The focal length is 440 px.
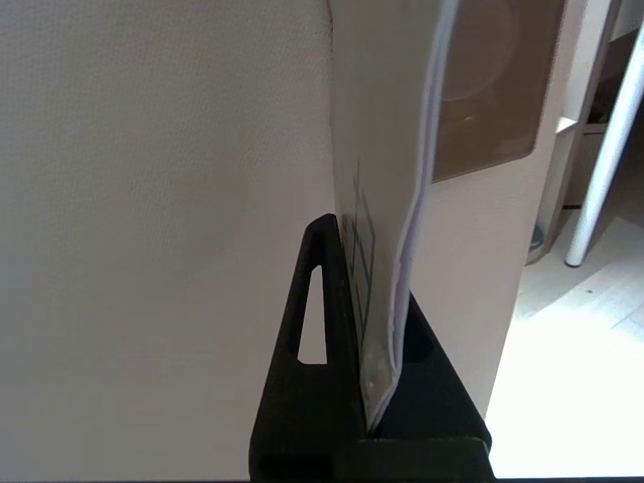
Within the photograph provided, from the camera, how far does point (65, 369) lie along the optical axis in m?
0.198

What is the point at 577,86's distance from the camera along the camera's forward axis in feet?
3.115

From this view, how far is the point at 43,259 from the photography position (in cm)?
16.2

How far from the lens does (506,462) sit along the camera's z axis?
90.3 cm

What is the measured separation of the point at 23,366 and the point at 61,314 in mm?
35

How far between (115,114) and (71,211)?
40 mm

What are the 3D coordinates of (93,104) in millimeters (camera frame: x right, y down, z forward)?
(-73, -44, 138)

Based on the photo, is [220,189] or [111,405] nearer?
[220,189]

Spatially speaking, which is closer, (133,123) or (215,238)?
(133,123)

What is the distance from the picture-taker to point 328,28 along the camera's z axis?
152 millimetres

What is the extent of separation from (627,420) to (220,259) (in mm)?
1071

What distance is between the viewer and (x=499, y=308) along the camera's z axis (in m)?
0.304

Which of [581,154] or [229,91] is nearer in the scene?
[229,91]

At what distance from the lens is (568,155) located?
42.03 inches

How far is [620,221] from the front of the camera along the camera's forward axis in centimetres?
133.9

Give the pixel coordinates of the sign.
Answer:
(382, 201)

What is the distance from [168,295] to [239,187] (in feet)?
0.199

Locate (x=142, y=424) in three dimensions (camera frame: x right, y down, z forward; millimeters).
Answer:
(-102, 103, 242)
